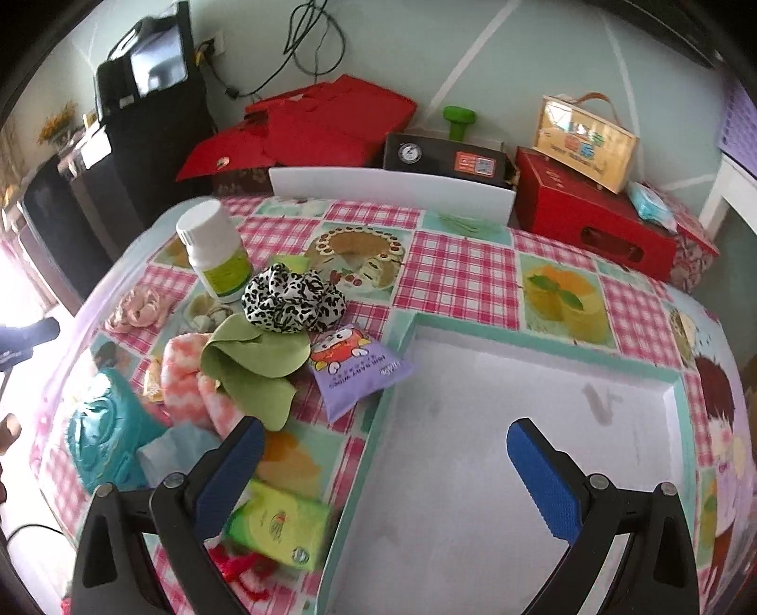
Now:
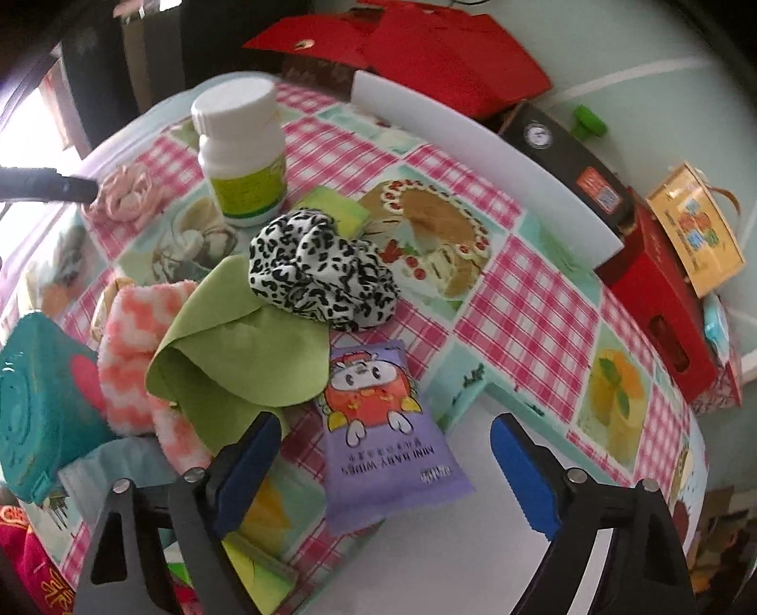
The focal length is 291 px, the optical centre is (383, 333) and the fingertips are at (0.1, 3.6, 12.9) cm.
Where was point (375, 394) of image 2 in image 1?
[341, 345]
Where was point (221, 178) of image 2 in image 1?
[209, 269]
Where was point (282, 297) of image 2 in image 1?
[270, 320]
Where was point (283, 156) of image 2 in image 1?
[243, 246]
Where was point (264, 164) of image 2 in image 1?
[232, 252]
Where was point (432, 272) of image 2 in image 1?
[365, 278]
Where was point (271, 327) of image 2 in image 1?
[270, 342]
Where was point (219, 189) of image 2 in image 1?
[210, 278]
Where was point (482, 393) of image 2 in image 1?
[423, 326]
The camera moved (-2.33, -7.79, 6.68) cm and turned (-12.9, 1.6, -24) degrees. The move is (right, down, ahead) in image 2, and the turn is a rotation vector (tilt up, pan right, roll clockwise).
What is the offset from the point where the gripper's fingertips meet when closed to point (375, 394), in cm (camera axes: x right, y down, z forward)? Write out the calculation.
Same point in image 1: (341, 345)
Lens distortion: small
Without the rotation = (341, 345) rotated by (12.9, -1.6, 24) degrees = (344, 260)
Shift in y = 260 - 394 = -134 px
Pixels from centre = 260 - 333 = -73 px
Depth = (focal length * move down - pixels from centre * move ahead) / shift = (291 * (-7.79) - (-73) * 6.68) / (-134) = (-2266.89 - (-487.64)) / (-134) = -1779.25 / (-134) = 13.3 cm
Right of the camera = (x - centre x) * depth / focal length = (375 - 383) * 13.3 / 291 = -0.4 cm
Down from the camera = (y - centre y) * depth / focal length = (394 - 333) * 13.3 / 291 = 2.8 cm
From the fingertips = (right, down, depth) - fingertips = (-0.4, 2.8, 13.3) - (0.1, 3.6, 12.9) = (-0.5, -0.8, 0.4) cm
Would closing now pinch that exact spot? maybe
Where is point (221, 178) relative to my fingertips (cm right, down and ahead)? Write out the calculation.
Same point in image 1: (209, 269)
Lens distortion: significant, but it mostly cancels in the depth
Without the rotation = (209, 269) rotated by (12.9, -1.6, 24) degrees = (239, 117)
Shift in y = 117 - 178 = -61 px
Pixels from centre = 117 - 333 = -216 px
Depth = (focal length * move down - pixels from centre * move ahead) / shift = (291 * (-7.79) - (-216) * 6.68) / (-61) = (-2266.89 - (-1442.88)) / (-61) = -824.01 / (-61) = 13.5 cm
Right of the camera: about -9.6 cm
Down from the camera: about -9.2 cm
From the fingertips = (right, down, depth) - fingertips = (-9.6, -9.2, 13.5) - (0.1, 3.6, 12.9) = (-9.7, -12.8, 0.6) cm
Would closing now pinch that exact spot? no
